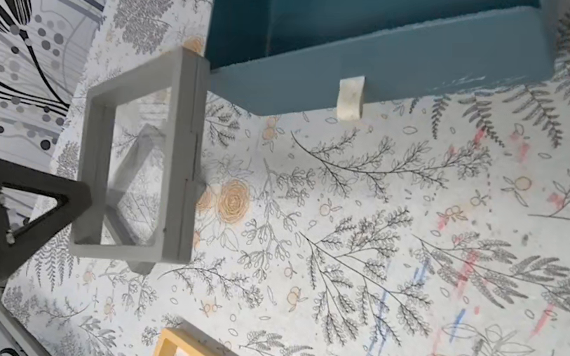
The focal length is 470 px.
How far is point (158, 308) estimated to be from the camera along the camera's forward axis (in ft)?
1.462

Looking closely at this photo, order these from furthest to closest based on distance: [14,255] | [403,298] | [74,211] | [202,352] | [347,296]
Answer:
[202,352], [347,296], [403,298], [74,211], [14,255]

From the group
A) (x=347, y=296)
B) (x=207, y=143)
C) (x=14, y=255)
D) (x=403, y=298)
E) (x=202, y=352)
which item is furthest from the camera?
(x=207, y=143)

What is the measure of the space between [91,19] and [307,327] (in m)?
0.589

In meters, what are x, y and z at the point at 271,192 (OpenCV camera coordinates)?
(-0.014, 0.014, 0.411)

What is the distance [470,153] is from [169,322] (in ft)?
0.962

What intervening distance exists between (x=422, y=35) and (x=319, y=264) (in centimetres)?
19.4

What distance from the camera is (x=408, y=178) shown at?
1.138 feet

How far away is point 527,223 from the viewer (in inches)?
11.68

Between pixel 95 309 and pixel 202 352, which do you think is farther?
pixel 95 309

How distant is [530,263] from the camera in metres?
0.290

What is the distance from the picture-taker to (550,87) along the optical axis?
1.031ft

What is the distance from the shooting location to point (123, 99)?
31.2cm

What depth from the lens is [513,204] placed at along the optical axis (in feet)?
0.998

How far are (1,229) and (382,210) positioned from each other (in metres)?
0.248

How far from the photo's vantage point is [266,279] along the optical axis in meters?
0.388

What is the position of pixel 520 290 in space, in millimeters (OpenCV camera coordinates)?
(138, 64, 288)

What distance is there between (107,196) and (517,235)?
265 millimetres

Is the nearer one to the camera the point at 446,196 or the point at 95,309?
the point at 446,196

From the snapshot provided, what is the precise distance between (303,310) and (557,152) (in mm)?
193

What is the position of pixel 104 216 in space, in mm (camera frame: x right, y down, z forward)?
(-126, 26, 314)

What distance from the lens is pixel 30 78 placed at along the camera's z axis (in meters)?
0.674

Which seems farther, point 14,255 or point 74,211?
point 74,211
